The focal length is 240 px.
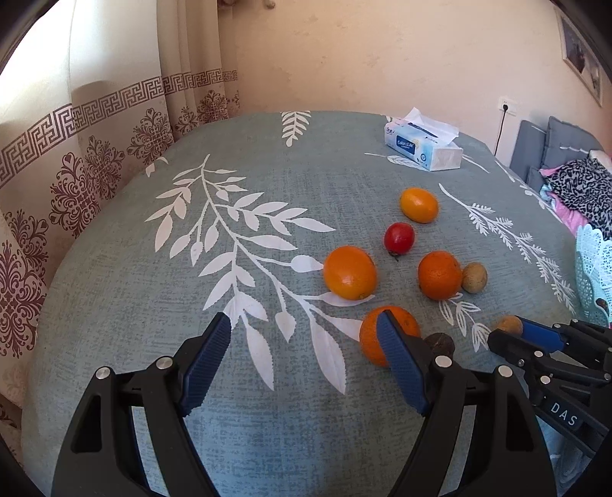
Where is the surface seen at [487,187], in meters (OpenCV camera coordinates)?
(0.318, -0.112, 0.302)

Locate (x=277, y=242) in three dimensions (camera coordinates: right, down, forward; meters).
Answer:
(-0.024, -0.009, 0.214)

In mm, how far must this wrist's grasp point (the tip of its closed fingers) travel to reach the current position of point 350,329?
44

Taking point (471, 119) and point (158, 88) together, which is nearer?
point (158, 88)

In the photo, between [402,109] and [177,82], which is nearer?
[177,82]

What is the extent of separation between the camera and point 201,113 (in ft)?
2.056

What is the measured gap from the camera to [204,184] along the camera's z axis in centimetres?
28.4

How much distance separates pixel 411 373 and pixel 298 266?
0.133 meters

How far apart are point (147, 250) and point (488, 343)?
0.315 meters

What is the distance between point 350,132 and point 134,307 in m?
0.447

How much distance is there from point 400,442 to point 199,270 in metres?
0.198

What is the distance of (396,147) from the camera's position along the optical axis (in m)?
0.372

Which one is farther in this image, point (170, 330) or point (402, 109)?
point (402, 109)

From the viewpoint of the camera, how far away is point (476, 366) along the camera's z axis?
0.399 ft

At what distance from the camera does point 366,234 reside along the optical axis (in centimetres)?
22.0

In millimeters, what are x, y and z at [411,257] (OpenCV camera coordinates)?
(99, 4, 200)

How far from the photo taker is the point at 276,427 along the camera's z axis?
4.12 inches

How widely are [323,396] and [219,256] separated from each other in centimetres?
14.4

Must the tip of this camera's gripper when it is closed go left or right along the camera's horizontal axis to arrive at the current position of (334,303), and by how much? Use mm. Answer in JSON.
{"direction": "right", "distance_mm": 23}

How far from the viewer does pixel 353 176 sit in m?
0.297

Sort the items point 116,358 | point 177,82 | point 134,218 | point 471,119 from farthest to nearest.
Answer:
point 471,119, point 177,82, point 134,218, point 116,358

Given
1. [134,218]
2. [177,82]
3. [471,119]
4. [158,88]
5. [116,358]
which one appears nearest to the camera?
[116,358]

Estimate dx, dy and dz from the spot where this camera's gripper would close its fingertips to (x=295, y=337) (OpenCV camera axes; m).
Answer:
(-0.005, 0.022, 0.019)

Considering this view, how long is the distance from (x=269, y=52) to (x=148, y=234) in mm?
1038

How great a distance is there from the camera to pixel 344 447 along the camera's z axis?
0.095 metres

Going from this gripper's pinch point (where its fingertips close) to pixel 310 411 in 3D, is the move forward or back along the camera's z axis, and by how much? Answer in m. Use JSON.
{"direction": "back", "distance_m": 0.018}

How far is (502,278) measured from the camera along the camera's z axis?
0.174m
